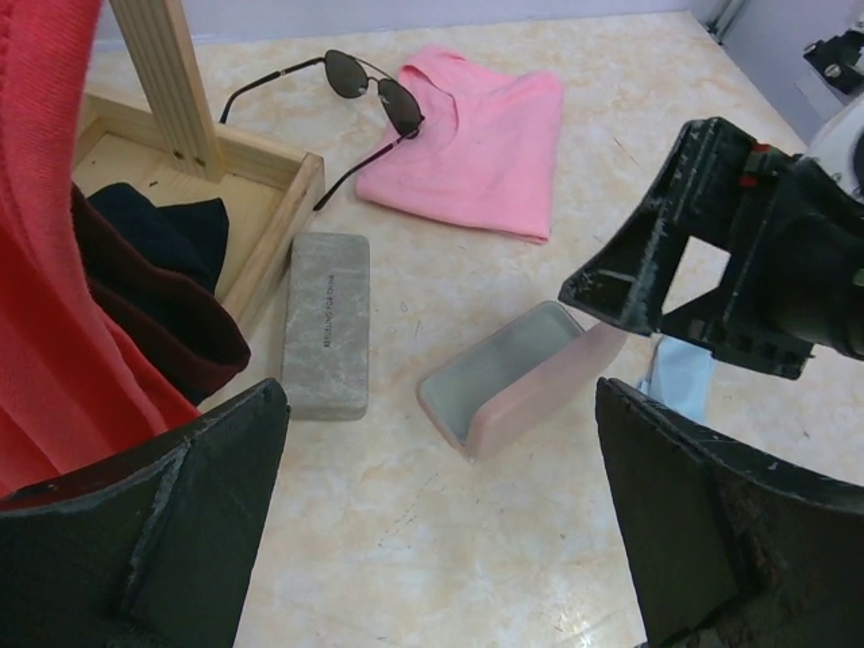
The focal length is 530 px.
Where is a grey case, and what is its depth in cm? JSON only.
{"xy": [326, 326], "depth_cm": 41.7}
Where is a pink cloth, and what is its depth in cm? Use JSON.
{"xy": [473, 135], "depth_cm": 56.5}
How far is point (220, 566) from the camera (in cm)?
10.5
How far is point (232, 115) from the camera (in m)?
0.554
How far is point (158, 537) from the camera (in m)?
0.083
